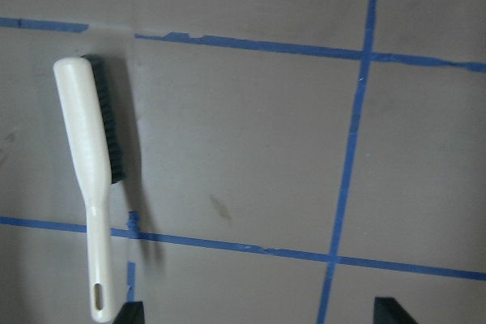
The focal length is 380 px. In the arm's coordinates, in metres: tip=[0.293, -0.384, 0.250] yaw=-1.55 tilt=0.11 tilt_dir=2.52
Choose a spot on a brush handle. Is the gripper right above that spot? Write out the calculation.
Brush handle: pixel (73, 71)
Where the gripper would land: (255, 177)
Offset right in the picture ~ -0.173 m
Offset up in the picture ~ 0.115 m
Picture right, in the arm's axes = (cos(yaw), sin(yaw)) = (cos(-1.55), sin(-1.55)) = (0.021, -1.000)
Picture up, in the arm's axes = (-sin(yaw), cos(yaw)) = (1.000, 0.021)
Move = offset right * picture right + offset up * picture up = -0.173 * (0.021, -1.000) + 0.115 * (1.000, 0.021) = (0.111, 0.175) m
New position = tip + move = (0.293, -0.384) + (0.111, 0.175) = (0.404, -0.209) m
Length of the move = sqrt(0.111**2 + 0.175**2) = 0.207 m
Lined up (within 0.02 m)? 0.207 >= 0.02, so no
